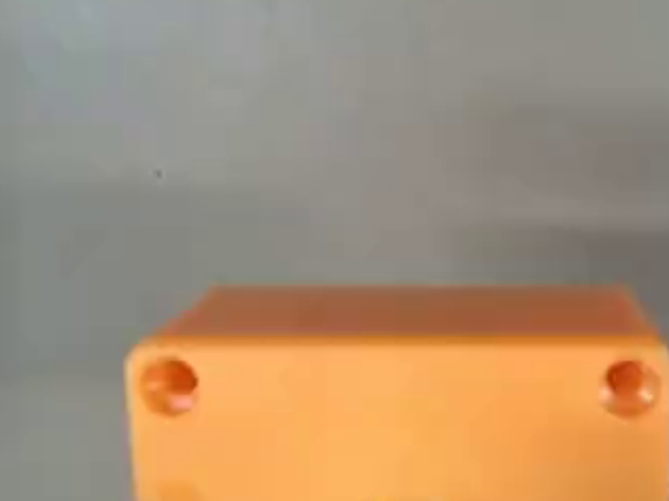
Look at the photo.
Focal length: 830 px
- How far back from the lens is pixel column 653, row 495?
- It's roughly 11 cm from the lens.
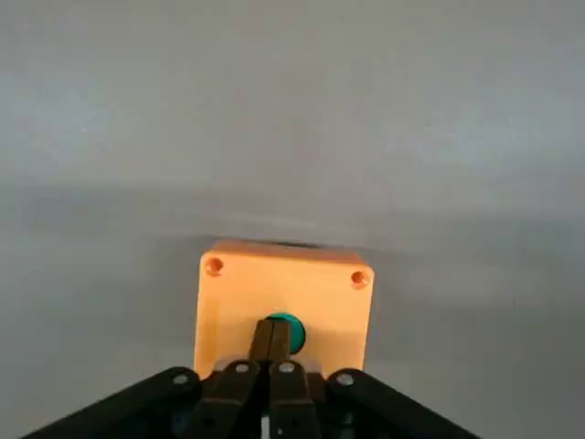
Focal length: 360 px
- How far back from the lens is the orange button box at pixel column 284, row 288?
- It's roughly 17 cm from the lens.
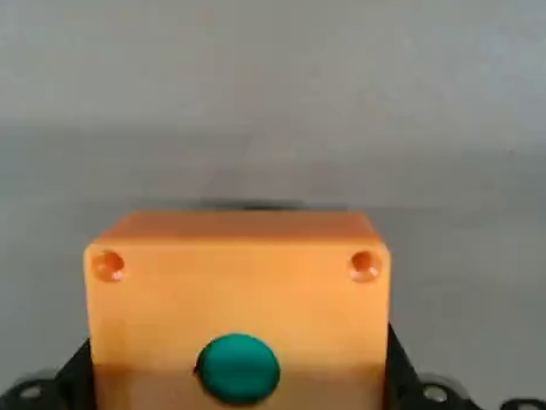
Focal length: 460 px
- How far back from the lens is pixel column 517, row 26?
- It's roughly 18 cm from the lens.
